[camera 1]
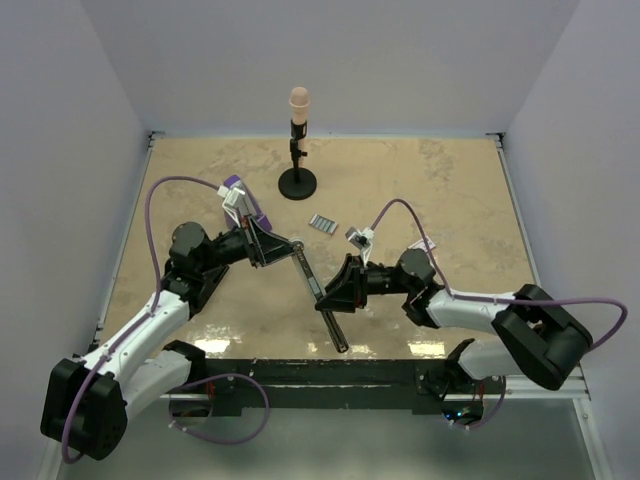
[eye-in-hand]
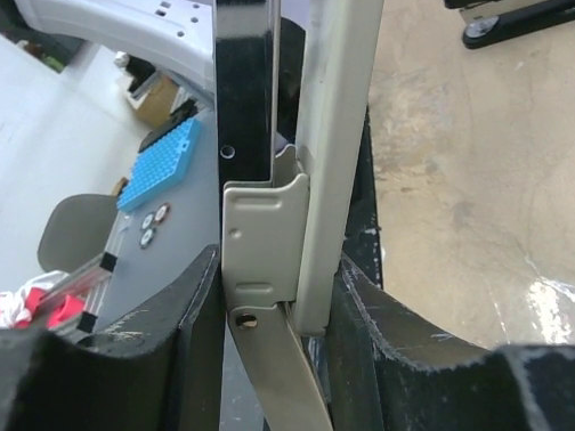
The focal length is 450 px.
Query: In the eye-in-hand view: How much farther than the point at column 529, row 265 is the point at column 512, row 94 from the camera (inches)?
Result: About 2.8 inches.
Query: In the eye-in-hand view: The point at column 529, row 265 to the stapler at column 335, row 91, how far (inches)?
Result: ~9.0 inches
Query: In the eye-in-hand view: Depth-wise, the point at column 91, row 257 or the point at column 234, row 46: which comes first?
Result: The point at column 234, row 46, I think.
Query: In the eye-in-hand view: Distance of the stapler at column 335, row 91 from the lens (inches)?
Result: The depth is 3.9 inches.
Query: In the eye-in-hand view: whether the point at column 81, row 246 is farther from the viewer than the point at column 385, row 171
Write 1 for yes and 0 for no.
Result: 1
